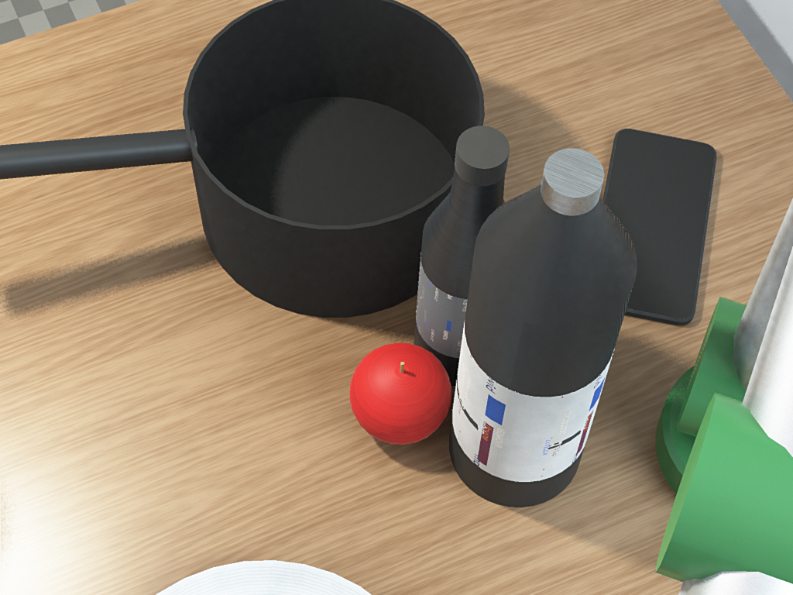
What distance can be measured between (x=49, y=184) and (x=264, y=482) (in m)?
0.287

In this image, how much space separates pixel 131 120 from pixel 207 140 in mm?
86

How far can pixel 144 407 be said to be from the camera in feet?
3.462

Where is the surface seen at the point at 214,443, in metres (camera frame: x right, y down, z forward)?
(-0.120, 0.096, 1.043)

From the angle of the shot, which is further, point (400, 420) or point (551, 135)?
point (551, 135)

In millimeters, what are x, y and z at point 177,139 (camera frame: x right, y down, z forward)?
(-142, -103, 1027)

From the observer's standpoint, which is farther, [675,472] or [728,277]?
[728,277]

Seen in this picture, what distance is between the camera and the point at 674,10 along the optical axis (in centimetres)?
125.0

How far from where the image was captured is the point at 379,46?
1136 mm

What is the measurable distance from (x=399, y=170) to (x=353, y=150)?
3.8 centimetres

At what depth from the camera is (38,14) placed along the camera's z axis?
2.282 metres

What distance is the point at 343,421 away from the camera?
1054mm

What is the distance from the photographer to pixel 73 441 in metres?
1.040

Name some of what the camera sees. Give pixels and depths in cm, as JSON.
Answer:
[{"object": "phone", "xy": [662, 218], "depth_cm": 113.7}, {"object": "bottle", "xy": [539, 334], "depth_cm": 83.4}]

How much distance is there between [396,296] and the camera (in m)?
1.090

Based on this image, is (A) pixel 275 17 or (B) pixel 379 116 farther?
(B) pixel 379 116

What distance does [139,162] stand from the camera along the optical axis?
1023mm

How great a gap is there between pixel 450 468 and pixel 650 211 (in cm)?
25.0
